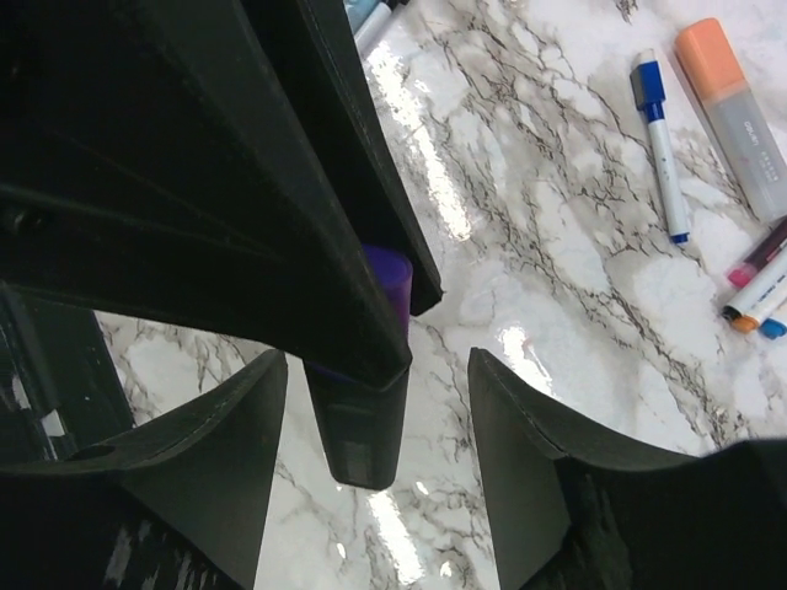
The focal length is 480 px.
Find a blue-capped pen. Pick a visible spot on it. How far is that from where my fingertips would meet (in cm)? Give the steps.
Where the fingertips would meet: pixel (377, 361), depth ≈ 14.9 cm
Blue-capped pen: pixel (646, 76), depth ≈ 27.1 cm
Ahead = object depth − fingertip depth = 27.1 − 14.9 = 12.2 cm
Right of the fingertips ≈ 14.8 cm
Down from the fingertips ≈ -14.5 cm
Distance = √(ahead² + right² + down²) = √(12.2² + 14.8² + (-14.5)²) = 24.0 cm
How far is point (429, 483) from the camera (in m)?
0.286
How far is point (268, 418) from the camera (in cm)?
12.4
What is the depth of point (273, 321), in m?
0.093
